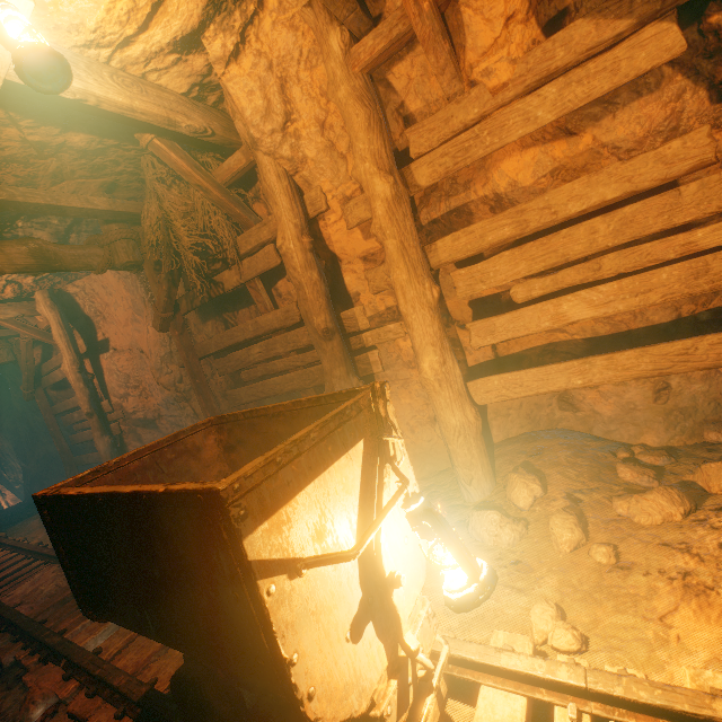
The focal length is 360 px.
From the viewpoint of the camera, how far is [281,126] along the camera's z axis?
136 inches

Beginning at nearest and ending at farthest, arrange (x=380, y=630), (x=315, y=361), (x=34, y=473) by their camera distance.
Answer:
1. (x=380, y=630)
2. (x=315, y=361)
3. (x=34, y=473)

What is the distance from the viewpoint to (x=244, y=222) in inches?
172

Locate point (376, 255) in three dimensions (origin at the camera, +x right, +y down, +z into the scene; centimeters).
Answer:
(17, -115, 394)

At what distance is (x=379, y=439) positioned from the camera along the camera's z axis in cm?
153

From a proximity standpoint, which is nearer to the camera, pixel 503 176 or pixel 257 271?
pixel 503 176

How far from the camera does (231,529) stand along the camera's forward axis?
0.97 meters

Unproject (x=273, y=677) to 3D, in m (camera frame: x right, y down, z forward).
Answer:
(-0.25, 0.91, 1.04)

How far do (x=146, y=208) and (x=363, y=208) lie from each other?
8.98 feet

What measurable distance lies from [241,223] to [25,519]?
32.4 feet

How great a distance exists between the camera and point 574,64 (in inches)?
99.7

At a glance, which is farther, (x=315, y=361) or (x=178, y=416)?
(x=178, y=416)

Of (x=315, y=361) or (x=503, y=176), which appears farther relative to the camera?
(x=315, y=361)

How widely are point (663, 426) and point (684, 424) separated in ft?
0.49

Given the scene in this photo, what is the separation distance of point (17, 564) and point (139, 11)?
6.64 metres

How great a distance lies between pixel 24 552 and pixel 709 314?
349 inches

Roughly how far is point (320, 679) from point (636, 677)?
1.29m

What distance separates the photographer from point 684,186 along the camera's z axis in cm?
239

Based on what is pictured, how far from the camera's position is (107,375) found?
24.5ft

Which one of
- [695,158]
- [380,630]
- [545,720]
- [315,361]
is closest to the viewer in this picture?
[380,630]

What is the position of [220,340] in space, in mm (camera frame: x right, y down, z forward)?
(-1956, -291, 5027)

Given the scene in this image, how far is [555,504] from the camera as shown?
2854mm

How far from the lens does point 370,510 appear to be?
1.46 meters
